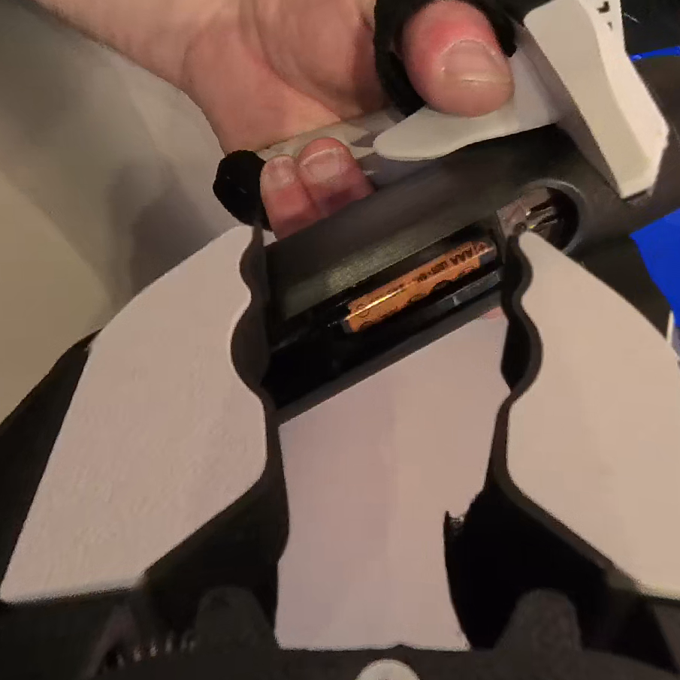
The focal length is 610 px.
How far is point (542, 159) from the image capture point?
13.7cm

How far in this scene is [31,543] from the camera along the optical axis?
7.0 centimetres

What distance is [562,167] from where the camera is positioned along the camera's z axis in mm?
137

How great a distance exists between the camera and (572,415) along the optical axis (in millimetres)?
81

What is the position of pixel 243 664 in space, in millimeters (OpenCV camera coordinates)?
(-8, 27, 55)

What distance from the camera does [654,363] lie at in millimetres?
88

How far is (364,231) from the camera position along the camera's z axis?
13.4 cm

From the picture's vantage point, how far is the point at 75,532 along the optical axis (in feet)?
0.233

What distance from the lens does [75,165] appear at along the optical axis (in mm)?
254

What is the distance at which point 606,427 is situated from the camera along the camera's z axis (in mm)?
79
